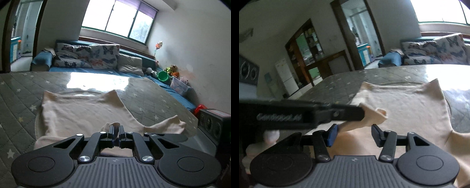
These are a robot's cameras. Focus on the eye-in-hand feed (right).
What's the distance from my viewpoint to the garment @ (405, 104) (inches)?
Roughly 10 inches.
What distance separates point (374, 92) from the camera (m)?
It's 0.36 metres away.
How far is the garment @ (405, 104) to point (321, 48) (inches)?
Close to 119 inches.
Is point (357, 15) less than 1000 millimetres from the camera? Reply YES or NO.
NO
